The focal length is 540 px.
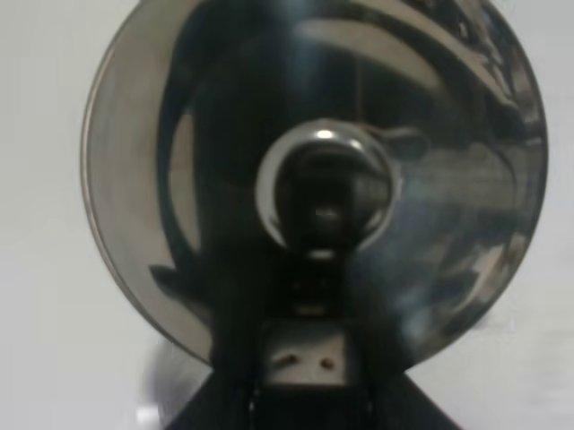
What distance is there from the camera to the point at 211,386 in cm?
9.4

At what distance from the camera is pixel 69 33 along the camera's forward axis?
0.352 metres

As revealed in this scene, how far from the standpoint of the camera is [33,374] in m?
0.411

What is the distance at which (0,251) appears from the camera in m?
0.407

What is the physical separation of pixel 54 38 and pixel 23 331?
0.213m

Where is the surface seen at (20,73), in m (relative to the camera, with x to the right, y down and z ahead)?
(-0.185, -0.099, 0.374)

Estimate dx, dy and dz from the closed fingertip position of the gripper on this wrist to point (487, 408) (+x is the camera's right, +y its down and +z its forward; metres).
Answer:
(0.094, 0.065, 0.150)

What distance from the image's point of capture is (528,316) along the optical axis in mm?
261

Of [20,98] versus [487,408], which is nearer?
[487,408]

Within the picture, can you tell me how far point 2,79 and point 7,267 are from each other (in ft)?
0.445

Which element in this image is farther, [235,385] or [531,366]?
[531,366]

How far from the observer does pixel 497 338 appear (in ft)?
0.878

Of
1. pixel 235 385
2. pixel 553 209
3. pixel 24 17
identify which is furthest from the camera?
pixel 24 17

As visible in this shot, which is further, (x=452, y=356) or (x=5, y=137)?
(x=5, y=137)

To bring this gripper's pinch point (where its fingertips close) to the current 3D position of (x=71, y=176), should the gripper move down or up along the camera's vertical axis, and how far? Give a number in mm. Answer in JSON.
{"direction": "up", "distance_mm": 59}

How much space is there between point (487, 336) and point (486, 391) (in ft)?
0.092

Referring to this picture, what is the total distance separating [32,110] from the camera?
374 millimetres

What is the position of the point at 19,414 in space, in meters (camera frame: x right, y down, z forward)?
(-0.210, 0.151, 0.424)

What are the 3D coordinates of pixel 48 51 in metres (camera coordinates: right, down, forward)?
(-0.160, -0.110, 0.361)

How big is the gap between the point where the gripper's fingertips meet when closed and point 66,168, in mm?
298

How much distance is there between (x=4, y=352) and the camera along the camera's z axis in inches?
16.56

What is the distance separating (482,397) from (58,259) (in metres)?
0.288

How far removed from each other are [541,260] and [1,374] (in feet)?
1.294

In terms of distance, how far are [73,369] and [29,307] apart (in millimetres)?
57

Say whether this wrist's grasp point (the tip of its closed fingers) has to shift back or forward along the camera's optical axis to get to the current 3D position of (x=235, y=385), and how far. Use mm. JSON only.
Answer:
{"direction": "back", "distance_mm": 29}

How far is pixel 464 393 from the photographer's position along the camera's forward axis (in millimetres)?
276

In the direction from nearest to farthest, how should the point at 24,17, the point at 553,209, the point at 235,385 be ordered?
the point at 235,385 → the point at 553,209 → the point at 24,17
